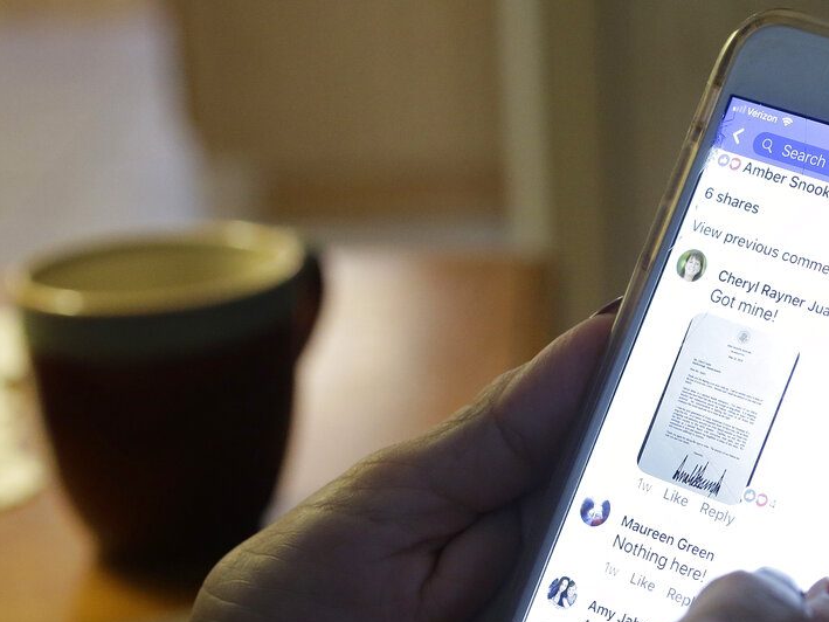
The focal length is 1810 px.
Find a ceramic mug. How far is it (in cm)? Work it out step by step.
Pixel: (168, 381)
Endpoints: (147, 567), (191, 230)
Apparent size = √((191 - 147)² + (567 - 230)²) = 340 px
Actual size ≈ 10.2 cm
Depth = focal length × actual size / apparent size = 1810 × 10.2 / 340 = 54.3 cm
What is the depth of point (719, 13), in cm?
50.5
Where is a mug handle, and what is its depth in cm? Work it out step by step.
Pixel: (308, 298)
Endpoints: (298, 357), (315, 246)
Apparent size = √((315 - 298)² + (357 - 246)²) = 112 px
Actual size ≈ 3.6 cm
Depth = focal length × actual size / apparent size = 1810 × 3.6 / 112 = 58.2 cm
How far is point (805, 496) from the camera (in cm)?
45.1
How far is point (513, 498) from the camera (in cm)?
49.0
